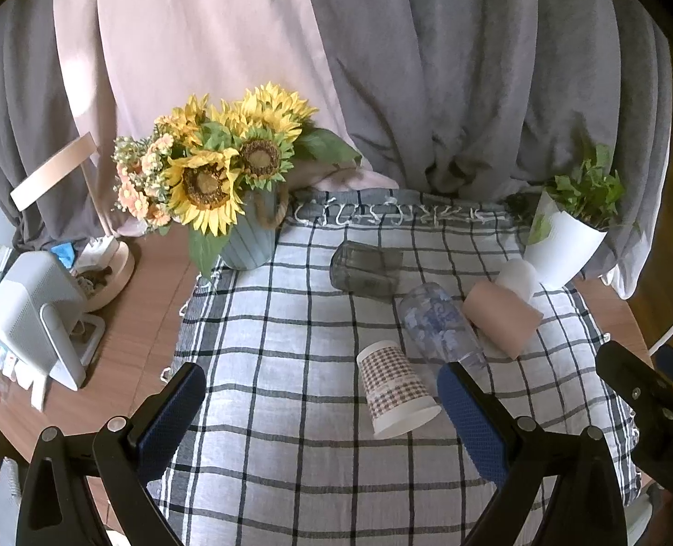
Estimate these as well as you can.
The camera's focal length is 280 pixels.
* **point-to-point distance the spot at (363, 242)–the spot at (237, 383) (m):** 0.329
* **the spot at (121, 395) range from camera (m):** 0.299
* **the spot at (267, 459) range from camera (m):** 0.263
* **measured distance the spot at (131, 392) to the spot at (267, 459) (m):** 0.228
* **viewer distance to the spot at (100, 391) (m):** 0.296
